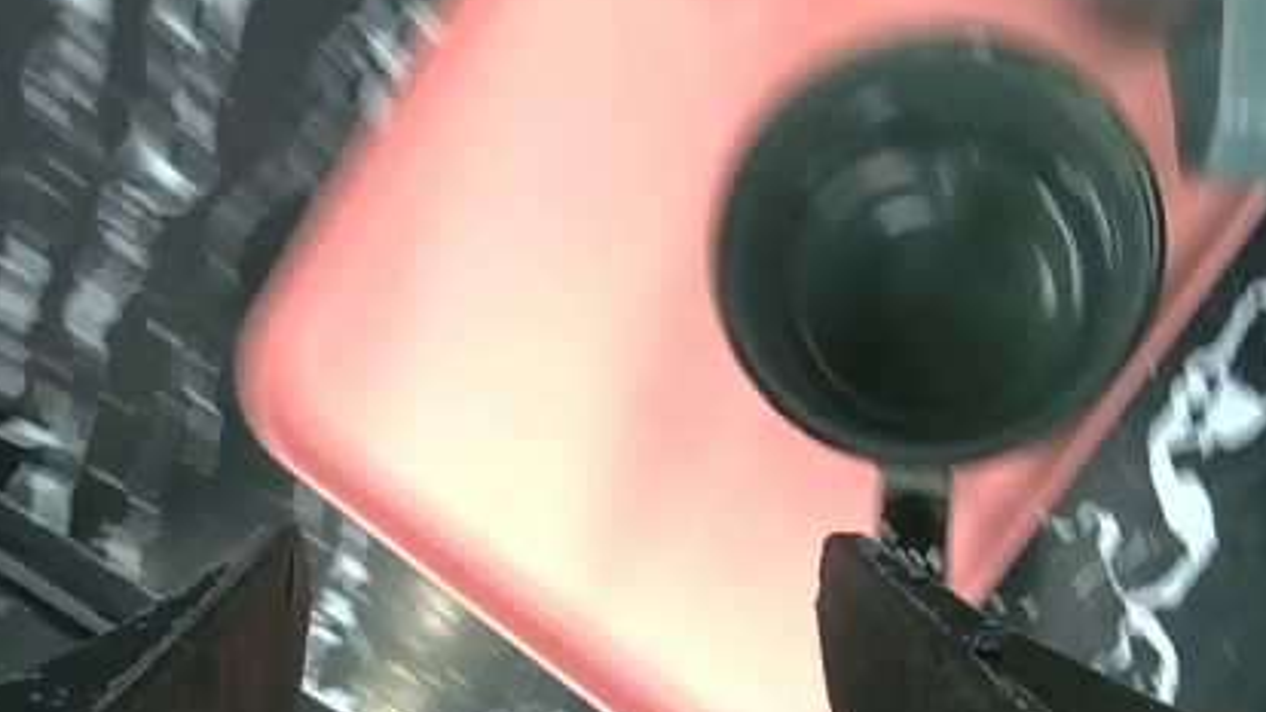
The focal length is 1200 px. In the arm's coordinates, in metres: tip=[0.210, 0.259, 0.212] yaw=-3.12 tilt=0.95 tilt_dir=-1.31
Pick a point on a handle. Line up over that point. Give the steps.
Handle: at (1246, 99)
Where the gripper would land: (795, 500)
Gap right in the image ~ 0.096 m
Gap up in the image ~ 0.074 m
Image right, in the arm's axes = (cos(yaw), sin(yaw)) = (cos(-3.12), sin(-3.12)) = (-1.000, -0.022)
Image up, in the arm's axes = (-sin(yaw), cos(yaw)) = (0.022, -1.000)
Move = gap right * image right + gap up * image up = 0.096 * (-1.000, -0.022) + 0.074 * (0.022, -1.000) = (-0.094, -0.076) m
Goal = tip + move = (0.210, 0.259) + (-0.094, -0.076) = (0.116, 0.183) m
Length of the move = sqrt((-0.094)**2 + (-0.076)**2) = 0.121 m
Lined up to begin with (within 0.02 m)? 0.121 >= 0.02, so no
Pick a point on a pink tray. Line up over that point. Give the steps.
Pink tray: at (484, 359)
Where the gripper would land: (795, 500)
Gap right in the image ~ -0.093 m
Gap up in the image ~ 0.042 m
Image right, in the arm's axes = (cos(yaw), sin(yaw)) = (cos(-3.12), sin(-3.12)) = (-1.000, -0.022)
Image up, in the arm's axes = (-sin(yaw), cos(yaw)) = (0.022, -1.000)
Move = gap right * image right + gap up * image up = -0.093 * (-1.000, -0.022) + 0.042 * (0.022, -1.000) = (0.094, -0.040) m
Goal = tip + move = (0.210, 0.259) + (0.094, -0.040) = (0.304, 0.219) m
Length of the move = sqrt(0.094**2 + (-0.040)**2) = 0.102 m
Lined up to begin with (within 0.02 m)? 0.102 >= 0.02, so no
